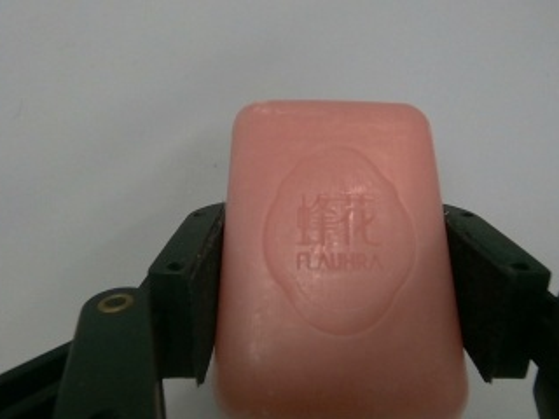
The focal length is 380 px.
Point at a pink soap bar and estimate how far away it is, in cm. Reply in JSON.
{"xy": [338, 336], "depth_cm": 6.8}
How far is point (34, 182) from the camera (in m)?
0.135
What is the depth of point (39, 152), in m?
0.140
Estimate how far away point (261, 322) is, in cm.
6.9
